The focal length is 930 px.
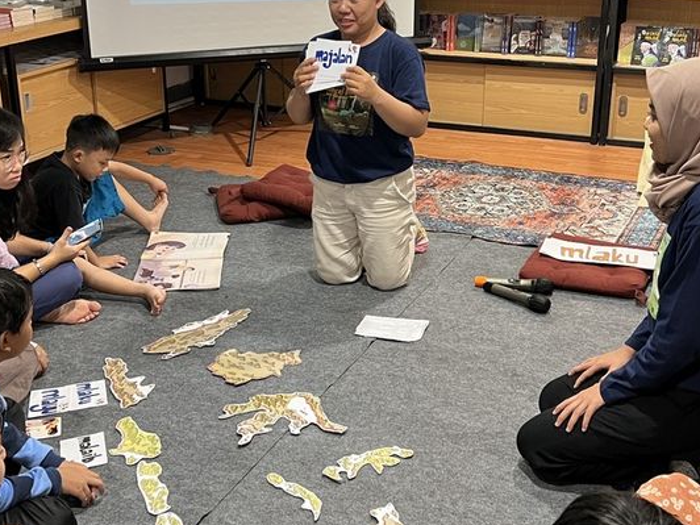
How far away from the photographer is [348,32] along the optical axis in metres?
3.20

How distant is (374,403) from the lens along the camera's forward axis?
8.79 feet

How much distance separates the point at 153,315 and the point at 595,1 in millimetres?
3429

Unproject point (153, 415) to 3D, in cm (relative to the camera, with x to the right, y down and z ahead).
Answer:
(-55, 43, 263)

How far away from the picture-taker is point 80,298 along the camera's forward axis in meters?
3.38

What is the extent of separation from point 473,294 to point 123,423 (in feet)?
4.53

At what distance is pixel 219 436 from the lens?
2528mm

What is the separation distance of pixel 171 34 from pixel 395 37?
1823 mm

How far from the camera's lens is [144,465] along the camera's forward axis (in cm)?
240

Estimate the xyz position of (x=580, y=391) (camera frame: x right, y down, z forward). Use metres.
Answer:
(0.58, 0.32, 2.36)

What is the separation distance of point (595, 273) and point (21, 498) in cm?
217

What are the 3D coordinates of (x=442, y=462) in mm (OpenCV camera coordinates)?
(239, 514, 2416)

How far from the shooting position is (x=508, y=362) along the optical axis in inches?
115

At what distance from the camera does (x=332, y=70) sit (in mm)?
3123

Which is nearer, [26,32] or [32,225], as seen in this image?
[32,225]

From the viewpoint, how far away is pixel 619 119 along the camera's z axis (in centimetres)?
524

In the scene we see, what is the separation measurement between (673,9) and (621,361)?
3469mm

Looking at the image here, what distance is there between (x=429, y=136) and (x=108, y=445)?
3427 mm

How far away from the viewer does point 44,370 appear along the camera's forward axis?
2.86 m

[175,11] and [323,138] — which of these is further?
[175,11]

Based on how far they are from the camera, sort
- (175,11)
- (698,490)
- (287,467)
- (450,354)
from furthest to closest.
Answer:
1. (175,11)
2. (450,354)
3. (287,467)
4. (698,490)

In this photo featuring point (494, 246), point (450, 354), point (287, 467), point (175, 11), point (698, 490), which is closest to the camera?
point (698, 490)

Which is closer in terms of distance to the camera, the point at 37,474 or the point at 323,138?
the point at 37,474
